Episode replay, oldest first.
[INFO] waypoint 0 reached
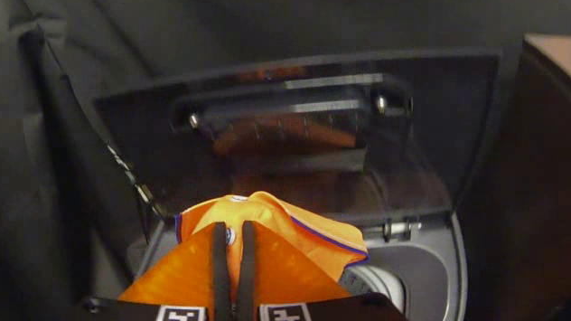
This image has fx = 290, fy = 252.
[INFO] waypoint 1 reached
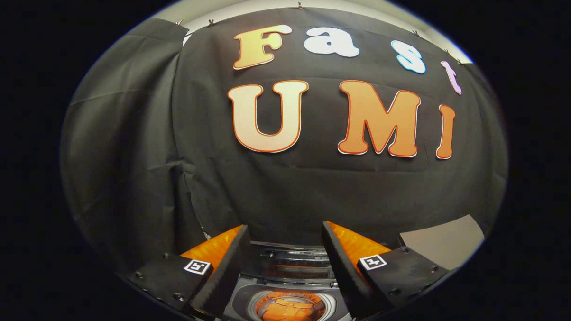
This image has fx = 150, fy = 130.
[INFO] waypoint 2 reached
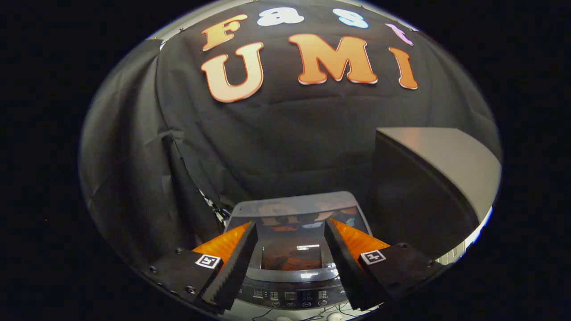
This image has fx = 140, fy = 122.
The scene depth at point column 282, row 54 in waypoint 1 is 49.7 centimeters.
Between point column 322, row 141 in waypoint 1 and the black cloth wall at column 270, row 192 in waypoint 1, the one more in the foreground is point column 322, row 141 in waypoint 1.
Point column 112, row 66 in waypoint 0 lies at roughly 63.2 centimeters from the camera.
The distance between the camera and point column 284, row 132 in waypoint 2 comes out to 65.0 centimeters.
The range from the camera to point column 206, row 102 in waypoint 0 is 22.7 centimeters.
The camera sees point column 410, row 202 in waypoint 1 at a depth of 54.1 centimeters.
